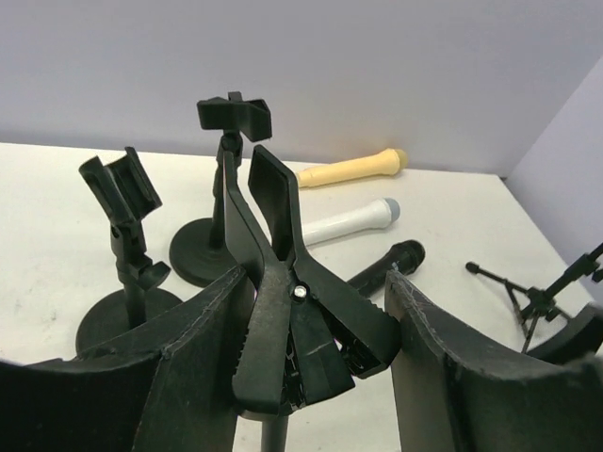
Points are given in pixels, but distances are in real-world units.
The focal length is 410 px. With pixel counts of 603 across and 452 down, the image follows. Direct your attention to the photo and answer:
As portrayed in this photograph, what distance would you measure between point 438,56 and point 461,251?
0.326m

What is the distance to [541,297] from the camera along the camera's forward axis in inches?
21.68

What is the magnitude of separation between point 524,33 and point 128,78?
0.620 metres

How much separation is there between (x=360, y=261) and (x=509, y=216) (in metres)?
0.387

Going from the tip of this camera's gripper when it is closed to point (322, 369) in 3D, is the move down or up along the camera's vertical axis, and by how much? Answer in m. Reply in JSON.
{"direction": "down", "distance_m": 0.020}

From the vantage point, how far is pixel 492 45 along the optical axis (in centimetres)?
65.3

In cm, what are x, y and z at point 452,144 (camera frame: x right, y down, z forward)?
(30.6, -16.5, 80.4)

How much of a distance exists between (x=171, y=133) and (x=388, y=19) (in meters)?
0.370

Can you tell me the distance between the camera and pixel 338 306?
0.379 ft

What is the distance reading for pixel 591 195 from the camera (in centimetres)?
73.6

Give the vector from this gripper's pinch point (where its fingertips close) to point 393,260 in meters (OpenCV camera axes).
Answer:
(0.124, 0.030, 0.423)

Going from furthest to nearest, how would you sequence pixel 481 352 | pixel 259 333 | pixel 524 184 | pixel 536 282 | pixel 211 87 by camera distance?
pixel 524 184
pixel 536 282
pixel 211 87
pixel 259 333
pixel 481 352

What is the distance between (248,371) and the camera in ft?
0.331

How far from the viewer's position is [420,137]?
2.528 ft

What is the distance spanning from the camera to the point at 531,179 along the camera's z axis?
86.2 centimetres

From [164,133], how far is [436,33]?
44.8 cm

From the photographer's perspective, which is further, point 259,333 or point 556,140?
point 556,140

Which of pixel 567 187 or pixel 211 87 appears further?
pixel 567 187

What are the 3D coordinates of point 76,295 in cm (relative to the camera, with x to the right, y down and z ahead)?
(-24.7, 7.7, 46.7)

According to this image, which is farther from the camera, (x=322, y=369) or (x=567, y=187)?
(x=567, y=187)

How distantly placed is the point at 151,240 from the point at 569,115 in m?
0.807

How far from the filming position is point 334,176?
70.3 cm

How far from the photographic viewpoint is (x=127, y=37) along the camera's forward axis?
53.4cm

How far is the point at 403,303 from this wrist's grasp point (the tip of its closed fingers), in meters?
0.043

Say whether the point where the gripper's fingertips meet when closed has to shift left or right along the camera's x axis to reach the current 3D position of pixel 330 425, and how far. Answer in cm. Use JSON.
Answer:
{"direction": "right", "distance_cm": 2.4}

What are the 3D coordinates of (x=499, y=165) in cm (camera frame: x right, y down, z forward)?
(44.7, -13.7, 88.5)

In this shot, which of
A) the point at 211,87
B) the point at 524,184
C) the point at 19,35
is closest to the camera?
the point at 19,35
